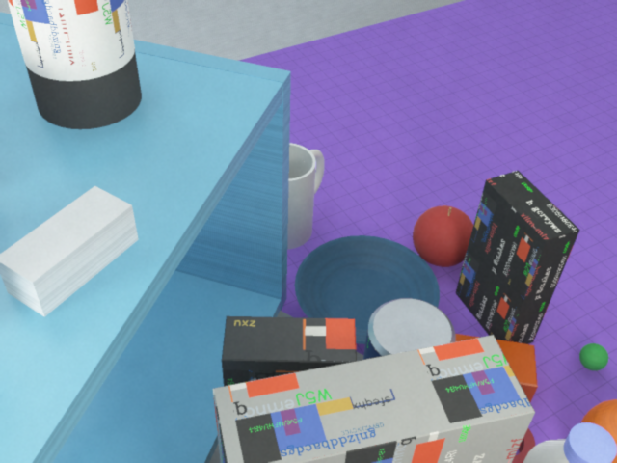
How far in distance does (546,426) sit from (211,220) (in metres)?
0.372

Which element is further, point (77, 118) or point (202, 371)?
point (202, 371)

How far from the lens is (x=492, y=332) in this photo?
0.727 m

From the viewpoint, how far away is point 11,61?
0.566 m

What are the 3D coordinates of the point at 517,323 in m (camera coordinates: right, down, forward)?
(0.202, 0.089, 0.686)

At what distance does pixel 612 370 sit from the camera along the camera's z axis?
709mm

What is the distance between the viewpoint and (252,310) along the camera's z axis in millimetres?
727

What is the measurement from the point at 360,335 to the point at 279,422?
0.304m

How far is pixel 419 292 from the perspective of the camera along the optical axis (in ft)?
2.488

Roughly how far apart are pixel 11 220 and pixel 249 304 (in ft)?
1.088

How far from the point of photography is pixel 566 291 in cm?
78.3

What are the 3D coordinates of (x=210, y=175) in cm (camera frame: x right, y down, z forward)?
(-6.5, -3.8, 47.3)

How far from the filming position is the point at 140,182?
46.5cm

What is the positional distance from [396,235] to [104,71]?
1.466ft

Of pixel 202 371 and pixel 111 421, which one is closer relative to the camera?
pixel 111 421

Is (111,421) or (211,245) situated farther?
(211,245)

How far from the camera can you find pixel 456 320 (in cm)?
74.8
